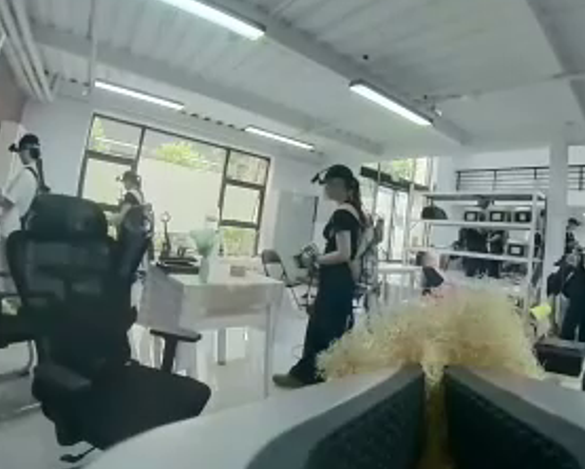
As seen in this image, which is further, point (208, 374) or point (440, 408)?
point (208, 374)

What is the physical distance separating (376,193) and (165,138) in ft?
11.050

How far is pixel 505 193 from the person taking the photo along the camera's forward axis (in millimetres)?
3391

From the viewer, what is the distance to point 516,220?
3282 millimetres

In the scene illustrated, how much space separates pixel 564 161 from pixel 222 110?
483.3 cm

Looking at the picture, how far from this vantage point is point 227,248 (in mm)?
5487

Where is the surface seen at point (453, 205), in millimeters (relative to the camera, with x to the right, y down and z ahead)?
(2221, -401, 4112)

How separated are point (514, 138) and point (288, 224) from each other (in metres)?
3.945

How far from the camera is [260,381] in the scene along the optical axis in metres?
2.385

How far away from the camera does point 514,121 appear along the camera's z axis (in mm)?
3271

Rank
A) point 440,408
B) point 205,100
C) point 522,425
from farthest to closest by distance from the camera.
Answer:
point 205,100 > point 440,408 > point 522,425

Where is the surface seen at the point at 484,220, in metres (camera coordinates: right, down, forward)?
(2.449, -0.163, 3.632)

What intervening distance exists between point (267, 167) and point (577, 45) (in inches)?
192.25

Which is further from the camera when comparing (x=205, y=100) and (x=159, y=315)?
(x=205, y=100)

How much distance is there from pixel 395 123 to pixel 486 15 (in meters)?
2.586

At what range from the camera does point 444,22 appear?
2.071 metres

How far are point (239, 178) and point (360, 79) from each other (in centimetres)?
308.7

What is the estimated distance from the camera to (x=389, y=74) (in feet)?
10.333

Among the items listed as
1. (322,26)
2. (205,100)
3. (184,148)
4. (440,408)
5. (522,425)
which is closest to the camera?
(522,425)

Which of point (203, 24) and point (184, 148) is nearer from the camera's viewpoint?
point (203, 24)

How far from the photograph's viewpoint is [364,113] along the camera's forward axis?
4309 millimetres

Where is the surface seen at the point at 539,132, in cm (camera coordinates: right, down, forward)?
(320.2, -141.9, 326.5)

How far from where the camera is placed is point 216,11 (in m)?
2.074
